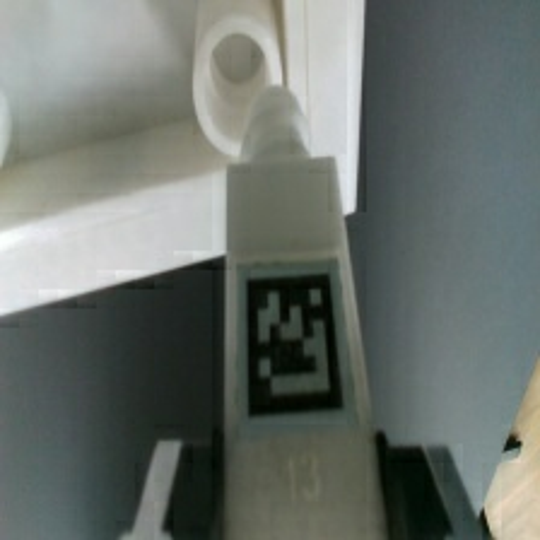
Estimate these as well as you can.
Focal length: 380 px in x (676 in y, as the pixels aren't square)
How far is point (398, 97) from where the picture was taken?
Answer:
Estimated at 18.4 cm.
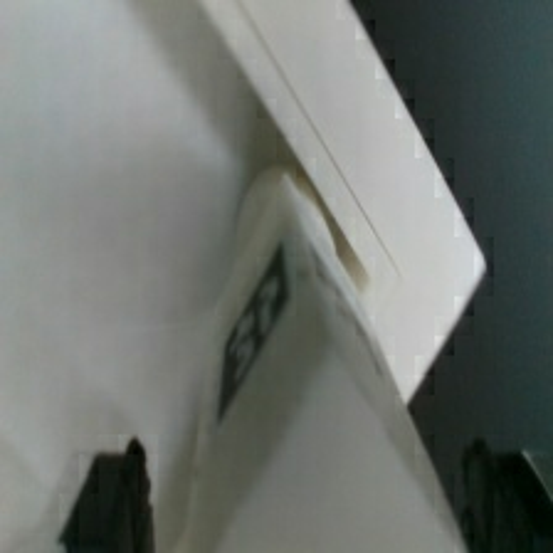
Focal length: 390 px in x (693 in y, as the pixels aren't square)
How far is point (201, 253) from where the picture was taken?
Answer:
Estimated at 14.4 cm.
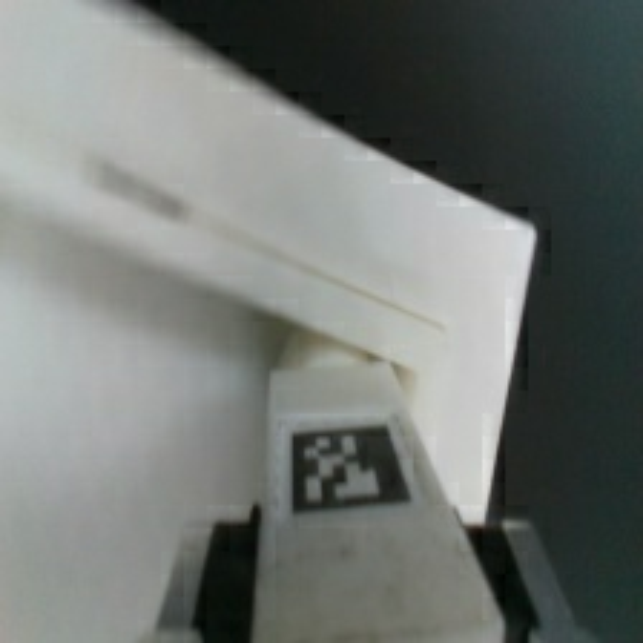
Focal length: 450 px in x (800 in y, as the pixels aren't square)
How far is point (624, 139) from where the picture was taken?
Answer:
Estimated at 14.9 cm.
